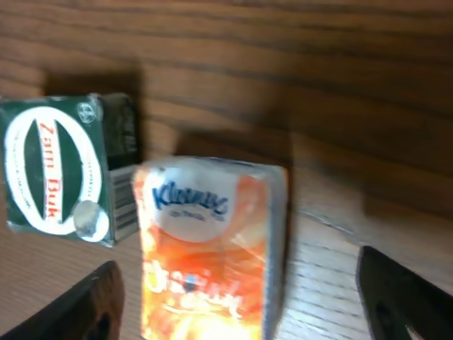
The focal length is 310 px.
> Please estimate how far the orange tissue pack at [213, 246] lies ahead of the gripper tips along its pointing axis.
roughly 10 millimetres
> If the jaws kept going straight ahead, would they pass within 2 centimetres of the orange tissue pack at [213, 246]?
yes
